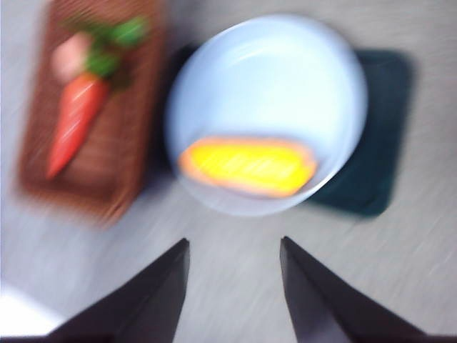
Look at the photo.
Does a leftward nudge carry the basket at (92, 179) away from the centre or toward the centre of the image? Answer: away from the centre
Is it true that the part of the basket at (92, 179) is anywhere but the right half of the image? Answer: yes
